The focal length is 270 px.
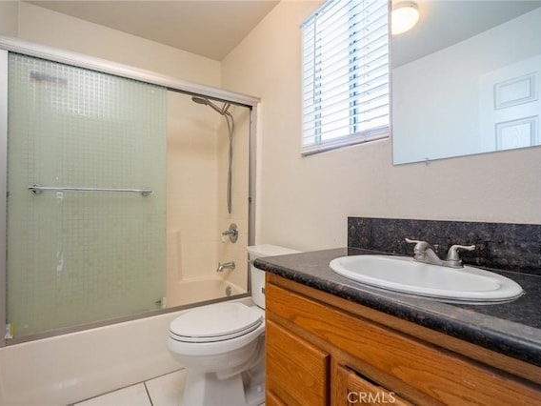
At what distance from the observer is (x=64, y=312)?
142 centimetres

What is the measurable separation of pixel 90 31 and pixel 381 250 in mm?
2540

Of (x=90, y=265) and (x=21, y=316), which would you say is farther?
(x=90, y=265)

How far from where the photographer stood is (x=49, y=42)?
6.16ft

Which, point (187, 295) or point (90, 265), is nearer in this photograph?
point (90, 265)

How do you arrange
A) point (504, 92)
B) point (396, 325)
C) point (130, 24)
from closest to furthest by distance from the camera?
point (396, 325), point (504, 92), point (130, 24)

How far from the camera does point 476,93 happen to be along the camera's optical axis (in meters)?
0.89

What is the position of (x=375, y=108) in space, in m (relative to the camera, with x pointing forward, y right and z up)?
(1.20, 0.47, 0.42)

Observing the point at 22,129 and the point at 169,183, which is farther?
the point at 169,183

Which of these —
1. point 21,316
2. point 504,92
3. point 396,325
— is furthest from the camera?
point 21,316

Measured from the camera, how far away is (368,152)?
4.00 ft

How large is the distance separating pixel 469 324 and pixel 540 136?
0.67m

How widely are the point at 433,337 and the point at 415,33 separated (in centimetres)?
112

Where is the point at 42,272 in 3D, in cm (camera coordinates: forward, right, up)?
(137, -119, -36)

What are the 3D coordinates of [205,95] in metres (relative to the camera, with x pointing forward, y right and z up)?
(1.84, -0.45, 0.74)

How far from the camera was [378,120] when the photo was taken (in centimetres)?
119

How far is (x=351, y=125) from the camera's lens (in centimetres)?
131

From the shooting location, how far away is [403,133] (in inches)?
42.8

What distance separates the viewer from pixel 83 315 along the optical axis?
1.46 meters

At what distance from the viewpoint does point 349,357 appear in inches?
24.9

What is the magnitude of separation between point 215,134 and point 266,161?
0.93m

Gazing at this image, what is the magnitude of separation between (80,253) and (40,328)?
1.30 ft

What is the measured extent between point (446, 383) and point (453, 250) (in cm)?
48
